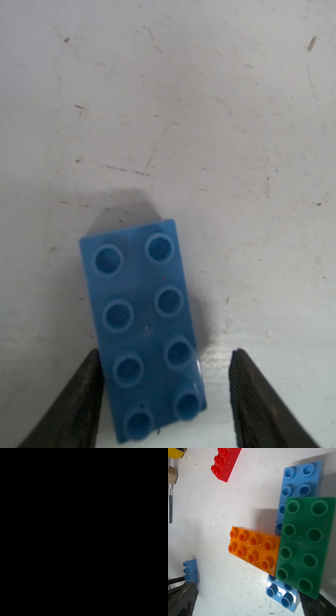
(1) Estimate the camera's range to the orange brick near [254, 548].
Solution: 10.2 cm
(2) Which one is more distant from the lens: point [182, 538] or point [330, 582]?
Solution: Point [182, 538]
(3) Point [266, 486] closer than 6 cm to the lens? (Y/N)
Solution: N
